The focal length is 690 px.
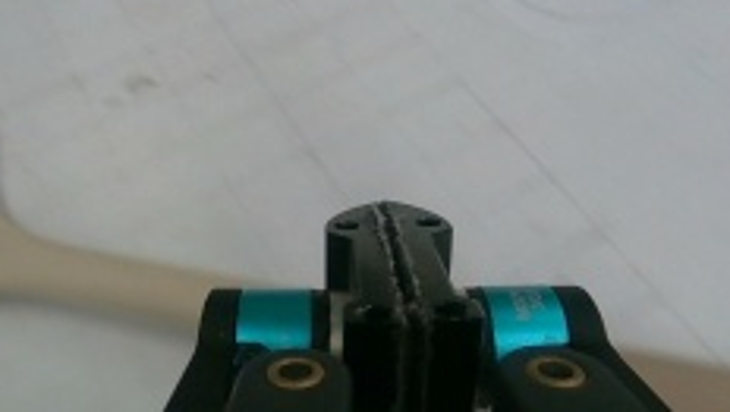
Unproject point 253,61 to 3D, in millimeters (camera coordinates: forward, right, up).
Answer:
(199, -33, 42)

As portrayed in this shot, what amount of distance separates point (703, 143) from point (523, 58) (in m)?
0.052

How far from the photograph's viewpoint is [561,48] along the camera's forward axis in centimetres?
20.2

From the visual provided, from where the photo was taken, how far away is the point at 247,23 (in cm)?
20.8

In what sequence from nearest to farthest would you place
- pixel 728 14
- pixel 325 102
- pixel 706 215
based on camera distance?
1. pixel 706 215
2. pixel 325 102
3. pixel 728 14

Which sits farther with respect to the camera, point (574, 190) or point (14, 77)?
point (14, 77)

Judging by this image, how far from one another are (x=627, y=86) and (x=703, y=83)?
0.020m

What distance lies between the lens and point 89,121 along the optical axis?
7.32 inches

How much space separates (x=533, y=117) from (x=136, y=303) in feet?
0.368

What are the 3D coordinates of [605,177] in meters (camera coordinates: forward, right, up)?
(0.176, 0.059, 0.007)

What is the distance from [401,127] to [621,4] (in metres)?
0.082

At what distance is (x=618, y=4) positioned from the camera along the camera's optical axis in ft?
0.696

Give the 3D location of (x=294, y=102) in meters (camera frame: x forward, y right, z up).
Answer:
(0.190, -0.020, 0.029)

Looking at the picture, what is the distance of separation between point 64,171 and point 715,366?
161mm

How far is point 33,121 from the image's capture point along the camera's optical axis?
186 millimetres

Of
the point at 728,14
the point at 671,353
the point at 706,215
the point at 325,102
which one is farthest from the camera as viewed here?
the point at 728,14

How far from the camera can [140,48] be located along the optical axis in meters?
0.202

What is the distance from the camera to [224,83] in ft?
0.637

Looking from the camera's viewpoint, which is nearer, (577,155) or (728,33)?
(577,155)

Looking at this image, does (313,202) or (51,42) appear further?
(51,42)

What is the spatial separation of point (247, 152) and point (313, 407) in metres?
0.127

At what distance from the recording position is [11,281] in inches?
6.17

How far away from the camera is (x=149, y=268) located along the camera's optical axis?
0.159 meters
